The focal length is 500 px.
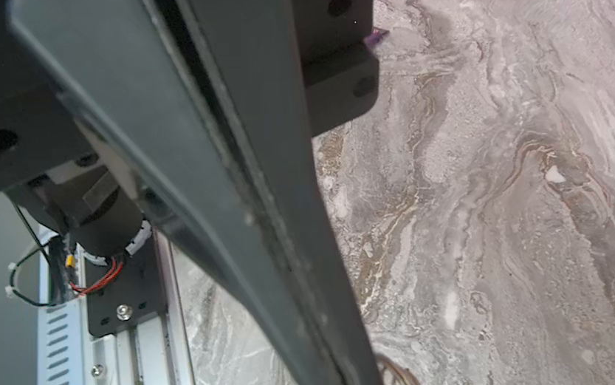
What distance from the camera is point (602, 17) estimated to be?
60.8 centimetres

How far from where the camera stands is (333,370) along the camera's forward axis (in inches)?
2.87

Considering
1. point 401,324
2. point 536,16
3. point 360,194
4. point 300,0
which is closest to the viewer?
point 300,0

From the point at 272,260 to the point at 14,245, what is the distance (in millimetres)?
580

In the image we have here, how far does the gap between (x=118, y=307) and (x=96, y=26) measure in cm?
44.8

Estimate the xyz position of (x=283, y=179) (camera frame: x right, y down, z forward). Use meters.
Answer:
(-0.003, -0.002, 0.078)

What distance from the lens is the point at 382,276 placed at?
46.0 centimetres

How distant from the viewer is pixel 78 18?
0.08m

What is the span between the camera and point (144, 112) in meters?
0.08

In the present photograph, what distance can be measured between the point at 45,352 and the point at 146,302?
0.316ft

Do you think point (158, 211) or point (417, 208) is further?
point (417, 208)

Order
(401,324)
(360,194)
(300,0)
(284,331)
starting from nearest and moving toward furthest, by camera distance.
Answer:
(284,331) → (300,0) → (401,324) → (360,194)

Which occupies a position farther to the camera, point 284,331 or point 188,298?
point 188,298

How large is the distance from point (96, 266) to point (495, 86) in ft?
1.55

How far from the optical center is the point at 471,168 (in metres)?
0.51

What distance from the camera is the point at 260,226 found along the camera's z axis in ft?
0.25

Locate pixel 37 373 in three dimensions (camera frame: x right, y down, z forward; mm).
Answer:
(-237, 151, 475)

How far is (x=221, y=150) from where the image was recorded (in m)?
0.08

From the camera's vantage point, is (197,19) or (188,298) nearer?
(197,19)

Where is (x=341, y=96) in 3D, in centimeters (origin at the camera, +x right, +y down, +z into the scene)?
(1.0, -2.5, 13.8)

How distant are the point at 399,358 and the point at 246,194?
37.0 centimetres

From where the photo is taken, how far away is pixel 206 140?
0.08 metres

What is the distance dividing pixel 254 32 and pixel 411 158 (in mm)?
468
